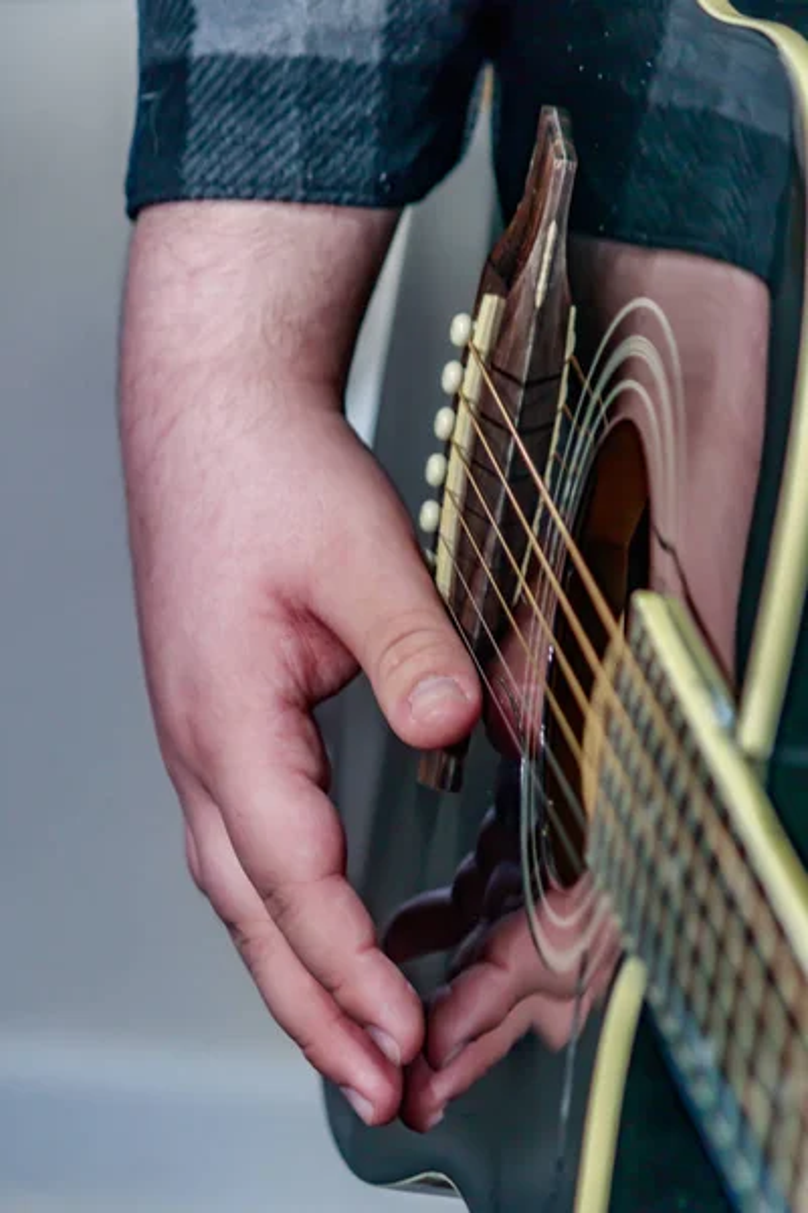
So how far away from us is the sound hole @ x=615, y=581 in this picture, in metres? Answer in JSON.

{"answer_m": 0.460}

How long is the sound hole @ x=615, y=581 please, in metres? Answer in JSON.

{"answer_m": 0.098}

